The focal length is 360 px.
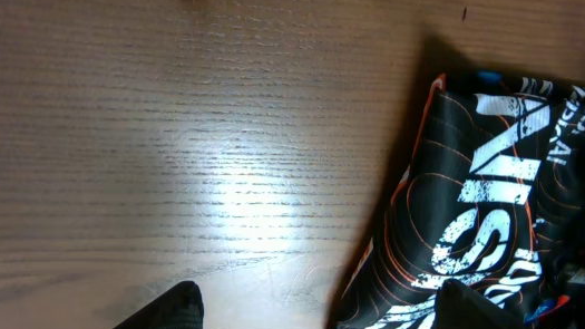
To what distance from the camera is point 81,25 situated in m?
0.151

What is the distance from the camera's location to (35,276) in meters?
0.202

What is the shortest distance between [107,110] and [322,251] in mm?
143

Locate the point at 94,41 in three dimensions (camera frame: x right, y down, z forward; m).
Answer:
(-0.081, -0.050, 0.154)

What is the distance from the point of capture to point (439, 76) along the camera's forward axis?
0.567ft

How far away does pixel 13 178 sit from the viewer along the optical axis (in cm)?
17.6

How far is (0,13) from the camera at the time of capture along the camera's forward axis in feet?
0.478

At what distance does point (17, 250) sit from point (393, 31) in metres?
0.218

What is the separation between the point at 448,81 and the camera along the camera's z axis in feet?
0.575

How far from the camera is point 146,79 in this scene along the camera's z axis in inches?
6.48

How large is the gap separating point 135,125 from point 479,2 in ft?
0.573

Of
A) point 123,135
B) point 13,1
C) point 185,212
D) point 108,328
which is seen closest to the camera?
point 13,1

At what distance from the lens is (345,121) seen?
0.621ft

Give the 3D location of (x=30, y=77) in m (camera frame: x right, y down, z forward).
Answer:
(-0.107, -0.036, 0.157)

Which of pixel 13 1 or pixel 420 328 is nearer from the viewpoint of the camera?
pixel 13 1

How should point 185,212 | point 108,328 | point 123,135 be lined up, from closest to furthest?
point 123,135 < point 185,212 < point 108,328

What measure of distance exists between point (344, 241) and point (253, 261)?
0.058 meters

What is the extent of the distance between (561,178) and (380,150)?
0.115 meters

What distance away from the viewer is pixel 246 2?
15.6cm

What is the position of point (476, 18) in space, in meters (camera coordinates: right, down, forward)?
(0.092, -0.073, 0.174)

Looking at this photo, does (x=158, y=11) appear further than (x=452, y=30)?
No

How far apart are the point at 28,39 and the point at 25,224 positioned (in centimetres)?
9.2

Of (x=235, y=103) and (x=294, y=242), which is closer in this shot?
(x=235, y=103)
